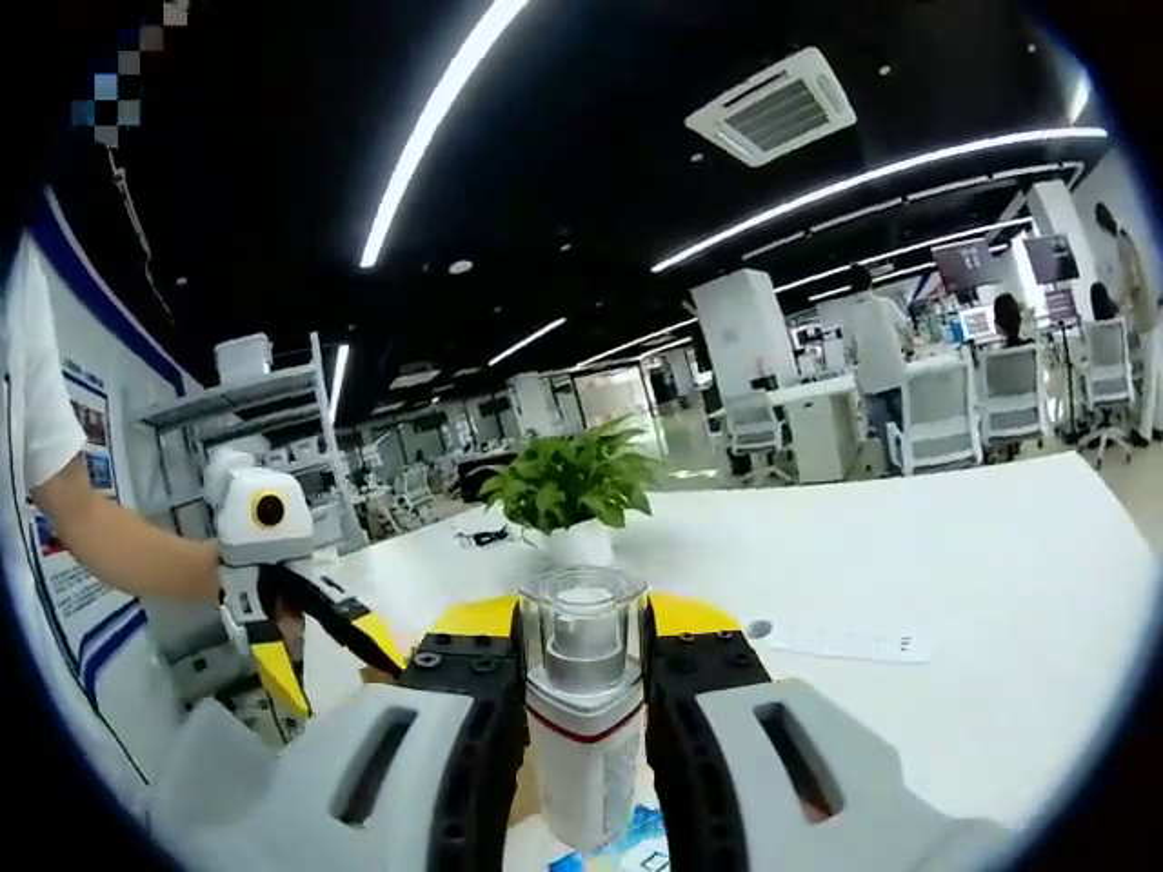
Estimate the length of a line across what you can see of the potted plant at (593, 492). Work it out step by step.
True size ≈ 24.5 cm
Opposite edges: (536, 440), (624, 521)
Apparent size = √((624 − 536)² + (521 − 440)²) = 120 px
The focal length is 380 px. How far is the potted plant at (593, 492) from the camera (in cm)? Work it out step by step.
Distance from the camera = focal length × true size ÷ apparent size = 380 × 24.5 ÷ 120 = 77.6 cm
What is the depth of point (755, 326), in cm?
496.9
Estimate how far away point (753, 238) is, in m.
4.127
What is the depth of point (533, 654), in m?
0.090
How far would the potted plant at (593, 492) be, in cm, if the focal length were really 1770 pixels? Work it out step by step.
Distance from the camera = focal length × true size ÷ apparent size = 1770 × 24.5 ÷ 120 = 361.4 cm
